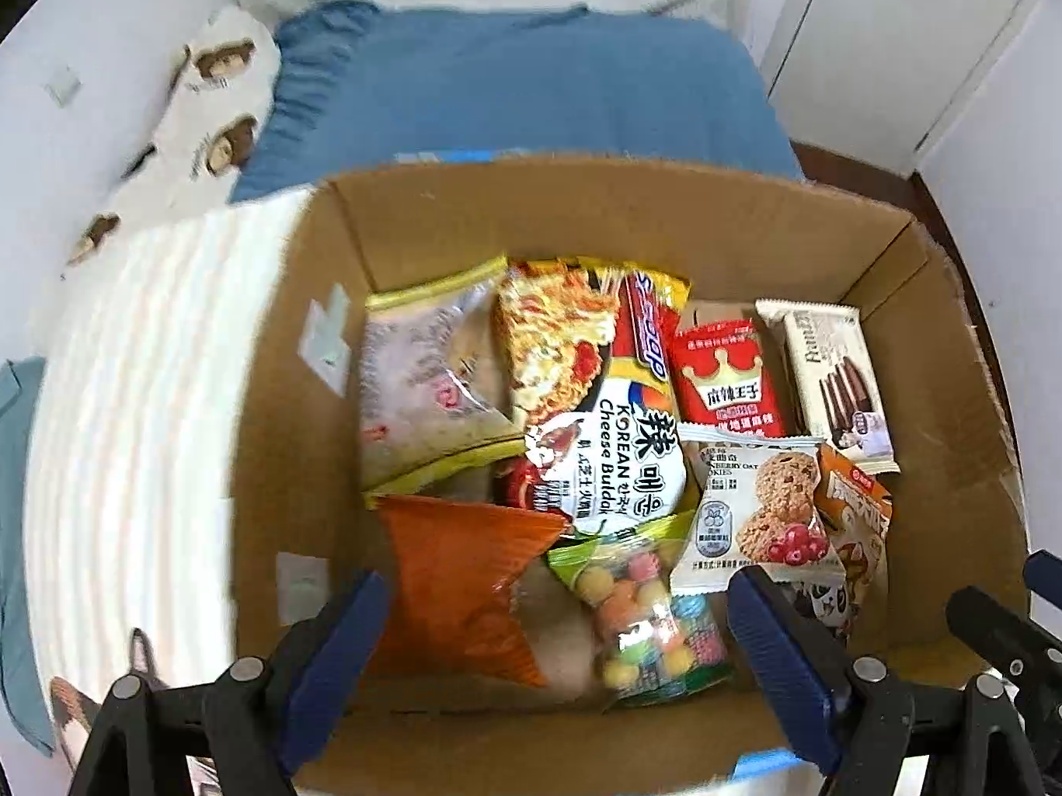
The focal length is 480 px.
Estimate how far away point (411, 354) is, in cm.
20.7
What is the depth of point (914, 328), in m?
0.22
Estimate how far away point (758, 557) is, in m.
0.19
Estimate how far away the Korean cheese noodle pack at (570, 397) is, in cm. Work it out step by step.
Physical size ≈ 7.8 cm
Endpoints: (512, 397), (672, 399)
Size in the image = sqrt((672 - 512)^2 + (399 - 397)^2) = 160 px
Depth = focal length * physical size / size in the image = 480 * 7.8 / 160 = 23.4 cm
